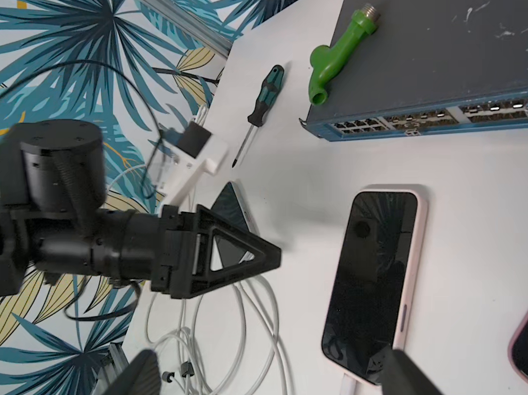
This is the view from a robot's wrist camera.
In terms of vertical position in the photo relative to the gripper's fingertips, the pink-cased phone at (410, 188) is further up.
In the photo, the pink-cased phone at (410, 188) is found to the right of the gripper.
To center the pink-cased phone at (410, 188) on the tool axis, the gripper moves 126 millimetres to the right and 56 millimetres down.
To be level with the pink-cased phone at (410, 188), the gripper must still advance 205 millimetres.
